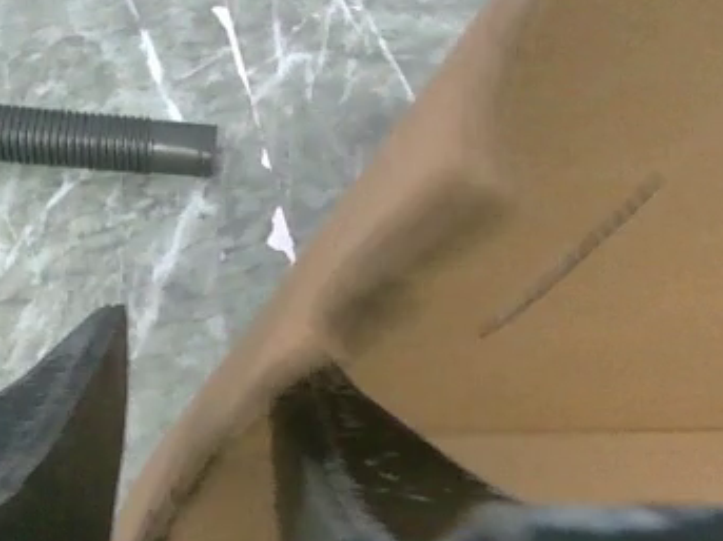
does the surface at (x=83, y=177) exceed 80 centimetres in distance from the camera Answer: No
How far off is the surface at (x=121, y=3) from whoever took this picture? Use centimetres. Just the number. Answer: 42.1
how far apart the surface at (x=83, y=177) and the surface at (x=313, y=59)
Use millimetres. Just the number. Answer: 123
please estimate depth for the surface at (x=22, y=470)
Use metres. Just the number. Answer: 0.079
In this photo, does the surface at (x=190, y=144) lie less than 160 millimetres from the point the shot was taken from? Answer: No
